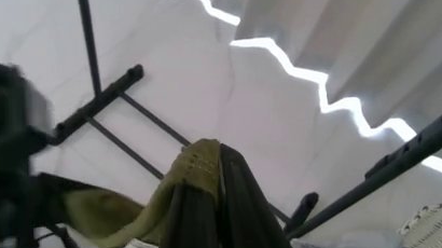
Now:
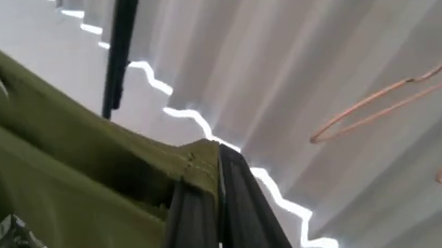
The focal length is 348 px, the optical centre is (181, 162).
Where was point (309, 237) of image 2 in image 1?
[329, 101]
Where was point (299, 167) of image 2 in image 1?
[308, 25]
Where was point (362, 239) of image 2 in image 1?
[385, 91]
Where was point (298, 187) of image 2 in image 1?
[310, 48]
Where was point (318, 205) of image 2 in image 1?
[334, 64]
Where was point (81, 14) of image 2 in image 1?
out of view
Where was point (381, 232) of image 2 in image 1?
[406, 76]
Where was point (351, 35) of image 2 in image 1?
out of view
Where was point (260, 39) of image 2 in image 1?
out of view
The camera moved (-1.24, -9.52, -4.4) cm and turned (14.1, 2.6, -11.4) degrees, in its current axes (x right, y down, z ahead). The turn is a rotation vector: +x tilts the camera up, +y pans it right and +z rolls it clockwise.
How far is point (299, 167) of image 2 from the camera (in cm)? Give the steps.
Match in image 1: (308, 25)
Lens distortion: small
With the camera's turn undone = (308, 25) rotated by (-14.1, -2.6, 11.4) degrees = (299, 141)
Disparity in y = 141 − 167 = -26 px
Pixels from centre = 141 − 162 = -21 px
Depth = (focal length × move down − pixels from centre × move ahead) ÷ disparity = (348 × (-9.52) − (-21) × (-4.4)) ÷ (-26) = (-3312.96 − 92.4) ÷ (-26) = -3405.36 ÷ (-26) = 131.0 cm
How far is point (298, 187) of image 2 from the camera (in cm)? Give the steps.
Match in image 1: (310, 48)
Lens distortion: small
With the camera's turn undone = (310, 48) rotated by (-14.1, -2.6, 11.4) degrees = (298, 162)
Disparity in y = 162 − 187 = -25 px
Pixels from centre = 162 − 162 = 0 px
Depth = (focal length × move down − pixels from centre × move ahead) ÷ disparity = (348 × (-9.52) − 0 × (-4.4)) ÷ (-25) = (-3312.96 − 0) ÷ (-25) = -3312.96 ÷ (-25) = 132.5 cm
